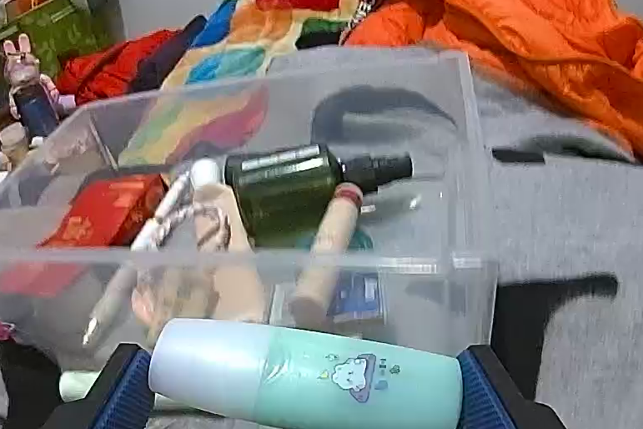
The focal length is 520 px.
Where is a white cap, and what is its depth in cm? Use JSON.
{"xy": [209, 367], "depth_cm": 11.0}
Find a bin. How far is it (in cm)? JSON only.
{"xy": [469, 272], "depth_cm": 14.4}
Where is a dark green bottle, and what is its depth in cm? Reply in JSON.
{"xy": [302, 180], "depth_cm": 26.3}
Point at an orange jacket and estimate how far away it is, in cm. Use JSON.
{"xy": [544, 30], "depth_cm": 45.4}
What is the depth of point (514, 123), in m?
0.43
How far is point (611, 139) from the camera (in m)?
0.40
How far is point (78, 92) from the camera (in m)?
1.25
